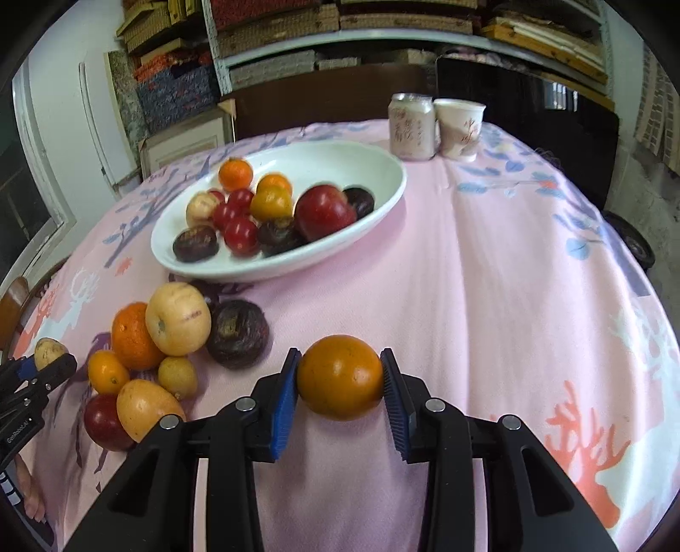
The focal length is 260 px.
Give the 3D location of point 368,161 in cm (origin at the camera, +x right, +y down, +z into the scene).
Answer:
(3.0, -14.5, 27.0)

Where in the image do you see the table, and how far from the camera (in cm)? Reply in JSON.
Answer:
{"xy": [489, 264], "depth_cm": 16.8}

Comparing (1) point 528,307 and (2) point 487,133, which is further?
(2) point 487,133

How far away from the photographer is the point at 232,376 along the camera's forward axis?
0.140m

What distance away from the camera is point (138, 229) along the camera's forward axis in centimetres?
30.1

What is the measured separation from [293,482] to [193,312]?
9.9 cm

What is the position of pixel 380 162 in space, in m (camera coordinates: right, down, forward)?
(0.041, -0.136, 0.256)

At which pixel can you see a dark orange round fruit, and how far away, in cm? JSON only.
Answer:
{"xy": [340, 375], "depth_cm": 9.8}

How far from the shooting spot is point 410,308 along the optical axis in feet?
0.518

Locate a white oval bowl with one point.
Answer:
[388,185]

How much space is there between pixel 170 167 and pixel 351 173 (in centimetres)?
51.6

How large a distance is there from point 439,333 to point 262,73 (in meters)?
1.270

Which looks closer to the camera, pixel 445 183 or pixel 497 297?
pixel 497 297

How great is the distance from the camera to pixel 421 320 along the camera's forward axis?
15.0 cm

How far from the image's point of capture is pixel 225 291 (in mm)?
187

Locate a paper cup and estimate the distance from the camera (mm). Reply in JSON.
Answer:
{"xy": [458, 126], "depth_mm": 269}

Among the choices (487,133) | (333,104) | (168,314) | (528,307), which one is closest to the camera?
(168,314)

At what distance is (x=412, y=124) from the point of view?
27.7cm

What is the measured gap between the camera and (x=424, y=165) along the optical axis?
304mm

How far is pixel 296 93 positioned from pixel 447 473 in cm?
120.4

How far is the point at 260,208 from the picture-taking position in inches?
7.99
